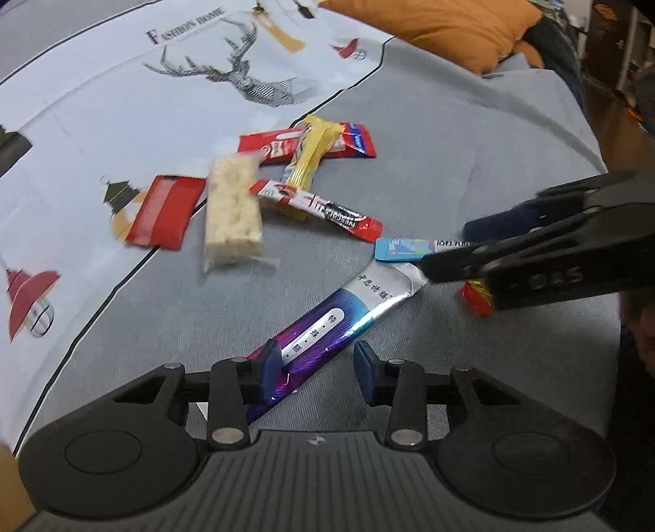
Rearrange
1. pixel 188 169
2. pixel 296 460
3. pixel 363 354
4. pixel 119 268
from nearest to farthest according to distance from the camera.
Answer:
pixel 296 460, pixel 363 354, pixel 119 268, pixel 188 169

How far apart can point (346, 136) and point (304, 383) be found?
0.235m

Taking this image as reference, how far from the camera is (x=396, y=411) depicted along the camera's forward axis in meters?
0.071

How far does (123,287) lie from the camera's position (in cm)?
20.1

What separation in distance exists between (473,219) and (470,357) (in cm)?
11.6

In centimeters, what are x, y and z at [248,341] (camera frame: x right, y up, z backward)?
(-4.2, -3.8, -17.4)

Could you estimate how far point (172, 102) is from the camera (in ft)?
0.936

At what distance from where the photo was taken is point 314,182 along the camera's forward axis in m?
0.255

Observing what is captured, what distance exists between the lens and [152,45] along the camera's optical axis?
10.61 inches

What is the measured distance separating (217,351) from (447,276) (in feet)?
0.448

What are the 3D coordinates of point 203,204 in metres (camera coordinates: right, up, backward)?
(-0.103, 0.063, -0.252)

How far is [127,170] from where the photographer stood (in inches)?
9.64

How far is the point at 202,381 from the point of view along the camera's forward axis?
90 mm

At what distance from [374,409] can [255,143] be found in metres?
0.270

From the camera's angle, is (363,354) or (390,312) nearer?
(363,354)

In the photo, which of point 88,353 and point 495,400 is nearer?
point 495,400

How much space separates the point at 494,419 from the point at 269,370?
0.262ft

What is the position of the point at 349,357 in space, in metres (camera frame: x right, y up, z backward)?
(0.016, -0.045, -0.163)

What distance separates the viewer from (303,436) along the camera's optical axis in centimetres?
6.0

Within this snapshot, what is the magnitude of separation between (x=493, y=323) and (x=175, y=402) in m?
0.175

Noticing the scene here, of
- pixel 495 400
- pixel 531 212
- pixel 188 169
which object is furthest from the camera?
pixel 188 169

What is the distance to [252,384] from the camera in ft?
0.302

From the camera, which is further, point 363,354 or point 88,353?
point 88,353
